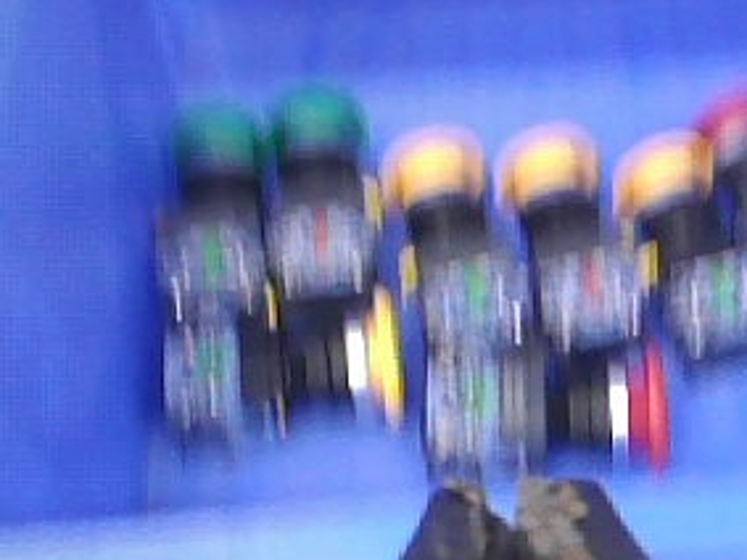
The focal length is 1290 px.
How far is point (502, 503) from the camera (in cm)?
41.7
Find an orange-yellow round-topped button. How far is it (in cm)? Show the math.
Location: (550, 157)
Endpoints: (501, 174), (599, 152)
Span in the image = √((599 - 501)² + (174 - 152)²) = 100 px
Real span ≈ 3.6 cm
Distance from the camera = focal length × real span / span in the image = 1290 × 3.6 / 100 = 46.4 cm
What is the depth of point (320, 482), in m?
0.420
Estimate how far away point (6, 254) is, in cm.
32.0
